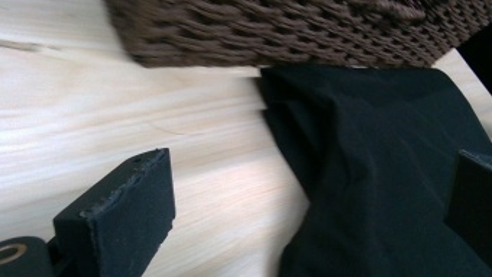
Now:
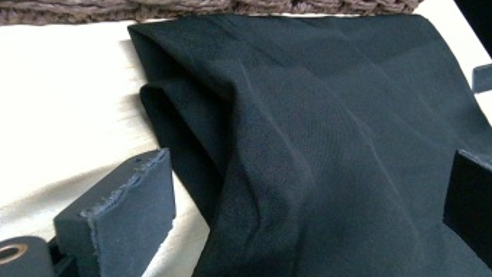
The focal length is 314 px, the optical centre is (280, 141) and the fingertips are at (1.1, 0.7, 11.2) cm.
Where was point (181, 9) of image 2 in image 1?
[282, 60]
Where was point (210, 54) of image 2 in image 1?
[315, 84]
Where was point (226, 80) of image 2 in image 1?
[328, 99]
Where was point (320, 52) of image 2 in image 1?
[370, 90]
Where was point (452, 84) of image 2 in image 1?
[465, 120]
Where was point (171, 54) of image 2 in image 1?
[290, 83]
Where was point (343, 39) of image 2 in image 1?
[383, 83]
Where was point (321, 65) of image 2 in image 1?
[372, 99]
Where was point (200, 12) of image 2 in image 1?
[291, 62]
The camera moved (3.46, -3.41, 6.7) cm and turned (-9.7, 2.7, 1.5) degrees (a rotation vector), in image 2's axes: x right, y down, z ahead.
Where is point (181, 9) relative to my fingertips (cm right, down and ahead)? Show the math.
In image 1: (282, 60)
Lens distortion: small
With the camera's turn undone = (282, 60) rotated by (9.7, -2.7, -1.5) degrees = (264, 0)
Disparity in x = 264 - 181 = 83 px
Pixels from centre = 264 - 280 = -16 px
Depth = (focal length * move right - pixels from centre * move ahead) / disparity = (314 * 3.46 - (-16) * 6.7) / 83 = (1086.44 - (-107.2)) / 83 = 1193.64 / 83 = 14.4 cm
Right of the camera = (x - centre x) * depth / focal length = (181 - 280) * 14.4 / 314 = -4.5 cm
Down from the camera = (y - centre y) * depth / focal length = (9 - 141) * 14.4 / 314 = -6.1 cm
Offset = (right, down, depth) - fingertips = (-4.5, -6.1, 14.4) - (1.1, 0.7, 11.2) = (-5.6, -6.8, 3.2) cm
Between the fingers? no
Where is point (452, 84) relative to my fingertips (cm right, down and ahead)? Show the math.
In image 1: (465, 120)
Lens distortion: small
With the camera's turn undone = (465, 120) rotated by (9.7, -2.7, -1.5) degrees = (449, 62)
Disparity in y = 62 - 84 = -22 px
Pixels from centre = 62 - 141 = -79 px
Depth = (focal length * move down - pixels from centre * move ahead) / disparity = (314 * (-3.41) - (-79) * 6.7) / (-22) = (-1070.74 - (-529.3)) / (-22) = -541.44 / (-22) = 24.6 cm
Right of the camera = (x - centre x) * depth / focal length = (452 - 280) * 24.6 / 314 = 13.5 cm
Down from the camera = (y - centre y) * depth / focal length = (84 - 141) * 24.6 / 314 = -4.5 cm
Offset = (right, down, depth) - fingertips = (13.5, -4.5, 24.6) - (1.1, 0.7, 11.2) = (12.4, -5.2, 13.4) cm
Between the fingers? no
